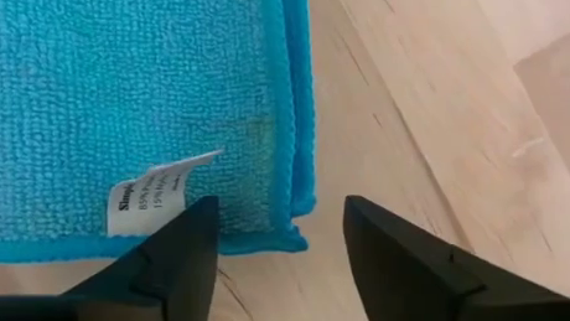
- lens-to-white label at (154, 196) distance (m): 0.11
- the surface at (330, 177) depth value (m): 0.13
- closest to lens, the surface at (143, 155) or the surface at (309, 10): surface at (143, 155)
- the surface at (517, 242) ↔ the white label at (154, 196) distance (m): 0.12
